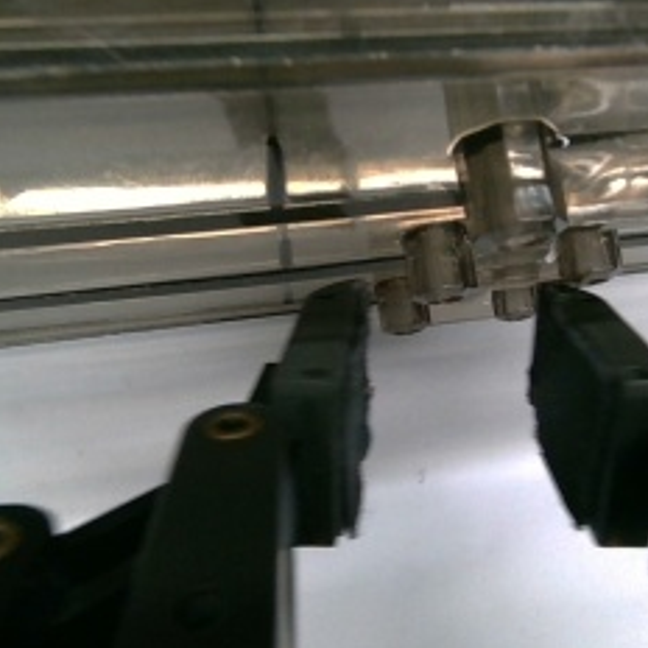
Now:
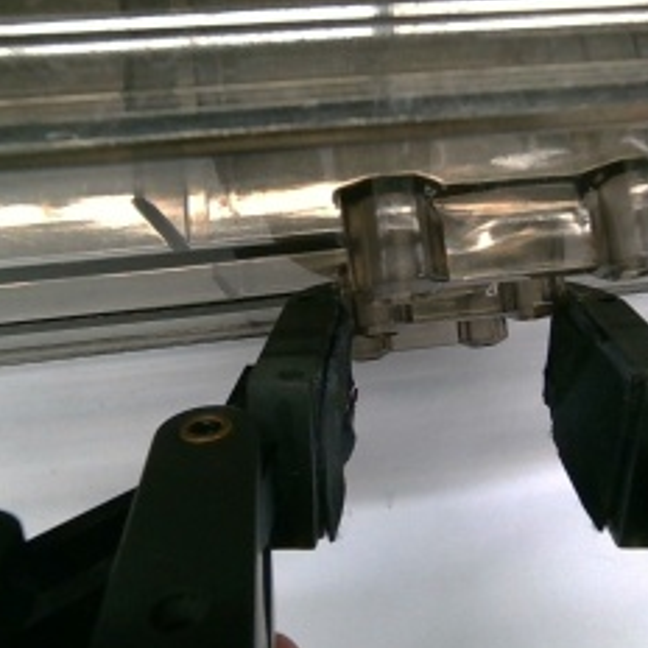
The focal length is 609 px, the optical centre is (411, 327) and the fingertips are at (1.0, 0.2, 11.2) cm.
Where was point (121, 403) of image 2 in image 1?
[148, 383]
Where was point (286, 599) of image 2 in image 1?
[305, 595]
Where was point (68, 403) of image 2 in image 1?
[93, 383]
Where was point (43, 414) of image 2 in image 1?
[67, 395]
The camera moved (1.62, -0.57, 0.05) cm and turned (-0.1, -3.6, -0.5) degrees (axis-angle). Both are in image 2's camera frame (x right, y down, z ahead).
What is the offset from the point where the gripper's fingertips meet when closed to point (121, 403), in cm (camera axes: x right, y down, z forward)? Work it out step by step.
Match in image 1: (148, 383)
Lens distortion: small
Without the rotation = (148, 383) rotated by (0.1, 3.6, 0.5) degrees = (192, 378)
Shift in x = 192 − 121 = 71 px
Pixels from centre = 192 − 411 = -219 px
Depth = (focal length × move right − pixels from centre × move ahead) / shift = (609 × 1.62 − (-219) × 0.05) / 71 = (986.58 − (-10.95)) / 71 = 997.53 / 71 = 14.0 cm
Right of the camera = (x − centre x) × depth / focal length = (121 − 411) × 14.0 / 609 = -6.7 cm
Down from the camera = (y − centre y) × depth / focal length = (403 − 327) × 14.0 / 609 = 1.7 cm
From the fingertips = (right, down, depth) − fingertips = (-6.7, 1.7, 14.0) − (1.0, 0.2, 11.2) = (-7.7, 1.5, 2.8) cm
Between the fingers? no
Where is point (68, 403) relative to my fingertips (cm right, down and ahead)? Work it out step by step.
Match in image 1: (93, 383)
Lens distortion: small
Without the rotation = (93, 383) rotated by (0.1, 3.6, 0.5) degrees = (140, 378)
Shift in x = 140 − 68 = 72 px
Pixels from centre = 140 − 411 = -271 px
Depth = (focal length × move right − pixels from centre × move ahead) / shift = (609 × 1.62 − (-271) × 0.05) / 72 = (986.58 − (-13.55)) / 72 = 1000.13 / 72 = 13.9 cm
Right of the camera = (x − centre x) × depth / focal length = (68 − 411) × 13.9 / 609 = -7.8 cm
Down from the camera = (y − centre y) × depth / focal length = (403 − 327) × 13.9 / 609 = 1.7 cm
From the fingertips = (right, down, depth) − fingertips = (-7.8, 1.7, 13.9) − (1.0, 0.2, 11.2) = (-8.8, 1.5, 2.7) cm
Between the fingers? no
